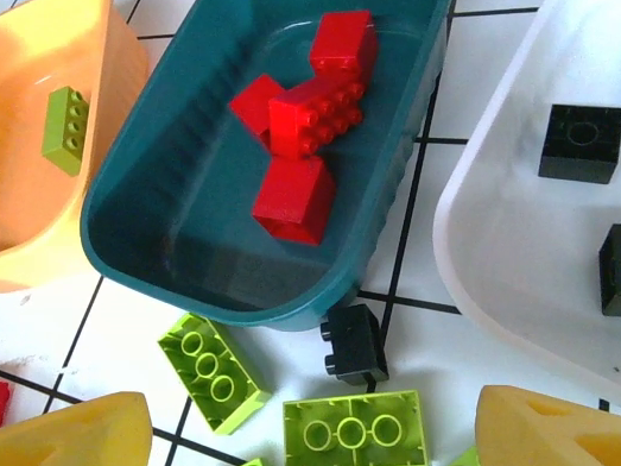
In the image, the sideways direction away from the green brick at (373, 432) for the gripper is left.
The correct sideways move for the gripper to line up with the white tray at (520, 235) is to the right.
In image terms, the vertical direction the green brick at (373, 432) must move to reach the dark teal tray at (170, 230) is up.
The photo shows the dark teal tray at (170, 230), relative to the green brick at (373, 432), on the left.
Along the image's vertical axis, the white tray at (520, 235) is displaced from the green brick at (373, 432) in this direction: up.
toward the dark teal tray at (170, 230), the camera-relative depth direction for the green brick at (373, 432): farther
